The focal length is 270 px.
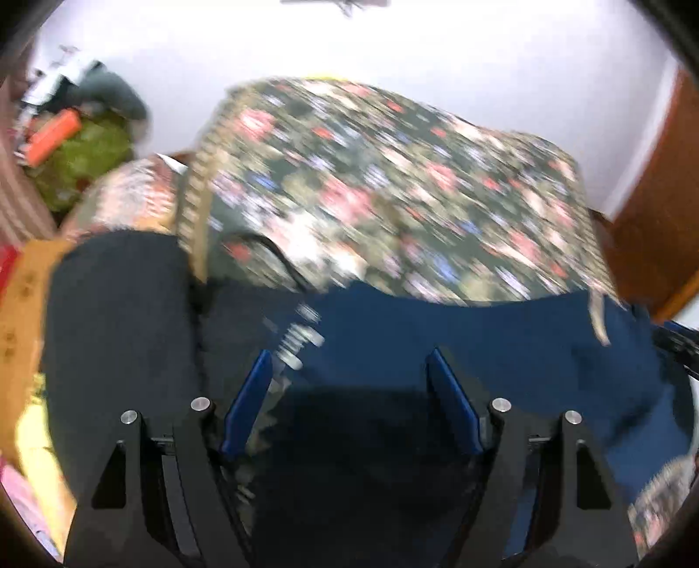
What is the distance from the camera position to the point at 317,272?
242 millimetres

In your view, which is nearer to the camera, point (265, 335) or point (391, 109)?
point (265, 335)

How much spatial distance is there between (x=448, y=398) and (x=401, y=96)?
0.498m

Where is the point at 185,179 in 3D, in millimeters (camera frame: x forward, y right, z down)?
(248, -189, -116)

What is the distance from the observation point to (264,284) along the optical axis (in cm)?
23.6

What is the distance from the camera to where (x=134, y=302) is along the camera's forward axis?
0.156 metres

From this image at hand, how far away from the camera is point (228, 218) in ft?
0.774

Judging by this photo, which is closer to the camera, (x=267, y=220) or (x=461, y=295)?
(x=461, y=295)

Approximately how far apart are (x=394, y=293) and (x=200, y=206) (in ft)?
0.686

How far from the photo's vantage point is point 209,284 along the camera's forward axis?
0.227 meters

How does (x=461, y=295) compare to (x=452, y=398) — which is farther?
(x=461, y=295)

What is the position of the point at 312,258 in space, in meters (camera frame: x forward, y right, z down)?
(0.247, -0.036, -0.021)

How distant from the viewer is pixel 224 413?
0.068 m

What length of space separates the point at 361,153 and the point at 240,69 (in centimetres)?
98.1

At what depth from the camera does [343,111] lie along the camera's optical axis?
329mm

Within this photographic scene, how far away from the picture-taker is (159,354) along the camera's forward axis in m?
0.149

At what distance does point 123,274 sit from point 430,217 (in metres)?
0.309

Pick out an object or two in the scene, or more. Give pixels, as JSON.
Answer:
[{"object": "navy garment", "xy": [503, 350]}]
